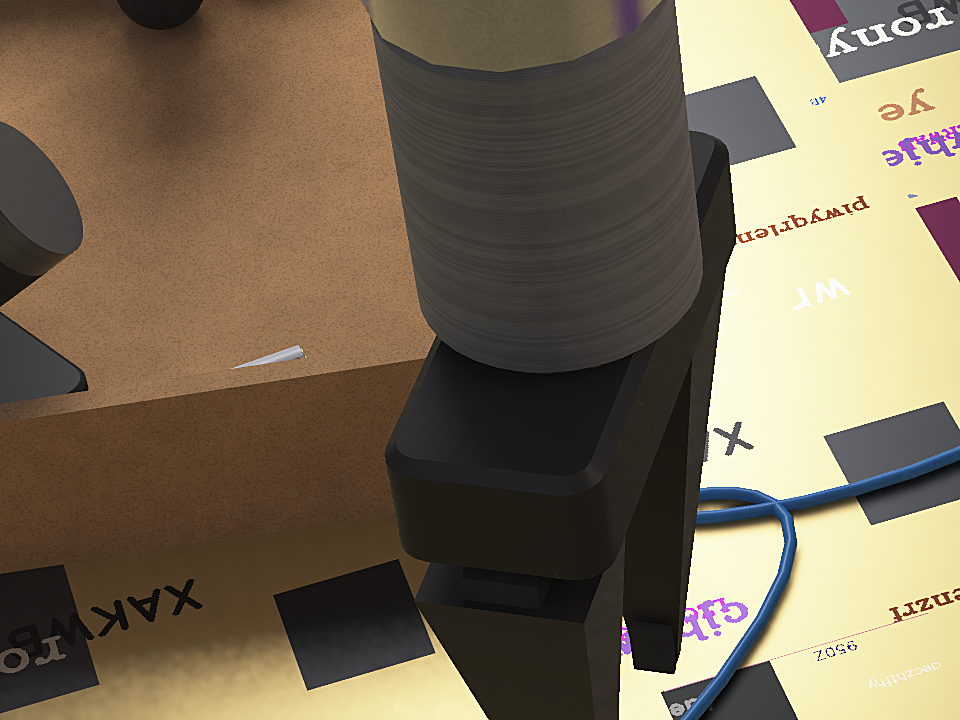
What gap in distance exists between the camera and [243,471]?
1.420 m

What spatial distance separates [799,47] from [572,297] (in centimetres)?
90.0

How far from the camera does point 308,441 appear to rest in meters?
1.413

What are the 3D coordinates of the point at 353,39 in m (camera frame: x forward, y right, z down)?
(1.654, -0.054, -0.137)

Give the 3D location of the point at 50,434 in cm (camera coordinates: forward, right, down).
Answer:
(139.8, -15.5, 2.7)

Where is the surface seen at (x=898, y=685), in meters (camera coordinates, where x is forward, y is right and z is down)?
(1.350, 0.146, 0.114)

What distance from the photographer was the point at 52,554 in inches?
56.63

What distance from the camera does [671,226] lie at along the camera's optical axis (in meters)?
0.740

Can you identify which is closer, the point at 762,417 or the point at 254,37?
the point at 762,417

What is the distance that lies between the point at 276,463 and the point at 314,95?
0.844 ft

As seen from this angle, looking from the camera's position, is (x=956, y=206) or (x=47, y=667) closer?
(x=47, y=667)

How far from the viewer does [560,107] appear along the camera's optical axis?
0.706 m

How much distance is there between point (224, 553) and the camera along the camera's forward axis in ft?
4.714

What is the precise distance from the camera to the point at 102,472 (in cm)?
141.3

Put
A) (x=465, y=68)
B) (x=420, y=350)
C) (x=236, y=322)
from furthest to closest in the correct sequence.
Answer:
(x=236, y=322)
(x=420, y=350)
(x=465, y=68)

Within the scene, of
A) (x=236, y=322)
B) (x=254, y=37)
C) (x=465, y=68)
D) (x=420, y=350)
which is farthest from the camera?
(x=254, y=37)

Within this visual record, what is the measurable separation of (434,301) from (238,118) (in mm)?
880

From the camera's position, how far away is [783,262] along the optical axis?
1521 mm

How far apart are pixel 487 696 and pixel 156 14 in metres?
0.903

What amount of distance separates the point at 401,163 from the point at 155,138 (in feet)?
2.932

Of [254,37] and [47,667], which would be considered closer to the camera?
[47,667]

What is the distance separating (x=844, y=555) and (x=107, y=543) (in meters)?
0.273

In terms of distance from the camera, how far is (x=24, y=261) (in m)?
1.397
